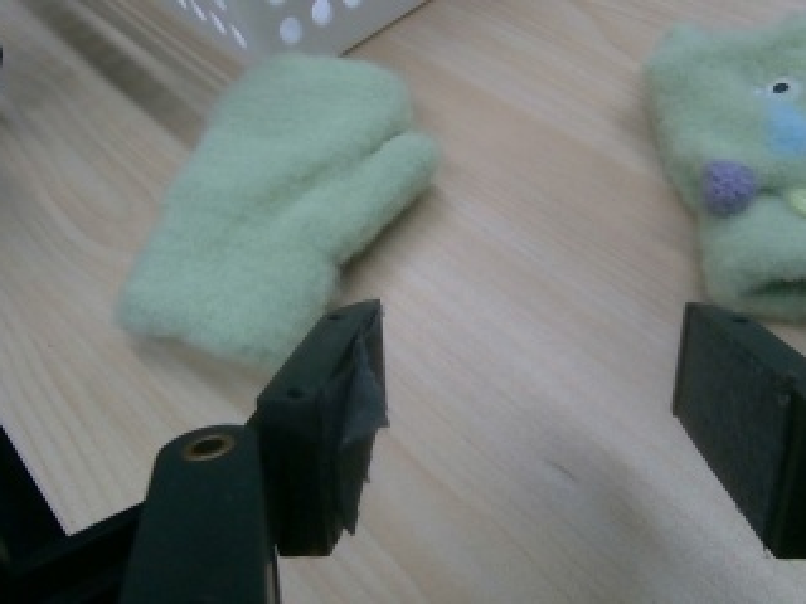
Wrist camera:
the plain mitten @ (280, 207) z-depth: 16 centimetres.
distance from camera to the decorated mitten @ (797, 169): 16 centimetres.
